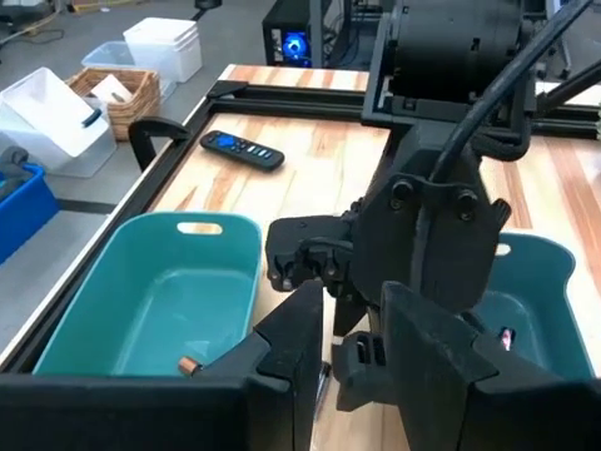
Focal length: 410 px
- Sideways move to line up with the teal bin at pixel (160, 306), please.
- left 17.6 centimeters
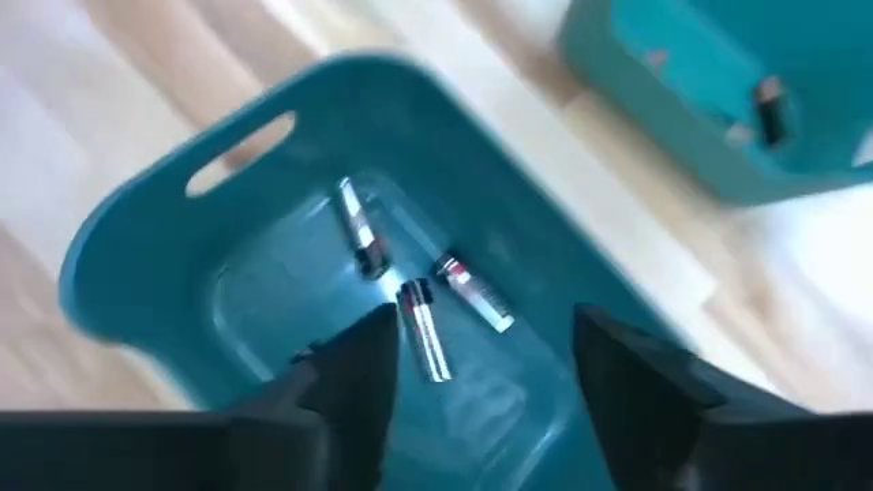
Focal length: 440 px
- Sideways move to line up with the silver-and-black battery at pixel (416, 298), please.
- left 2.3 centimeters
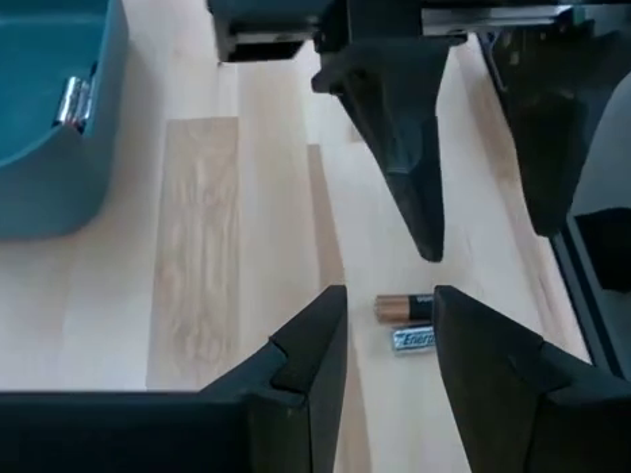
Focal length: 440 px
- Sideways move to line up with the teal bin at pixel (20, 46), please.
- left 23.8 centimeters
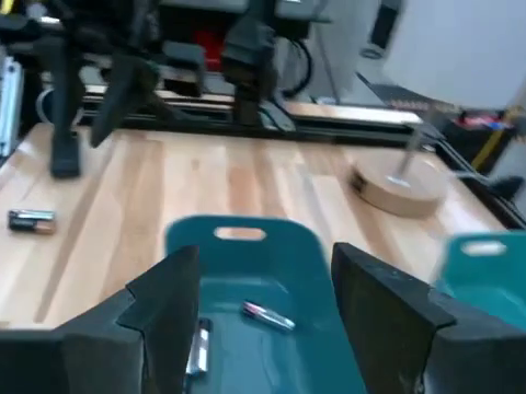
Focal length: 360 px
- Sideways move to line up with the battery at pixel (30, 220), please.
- left 23.9 centimeters
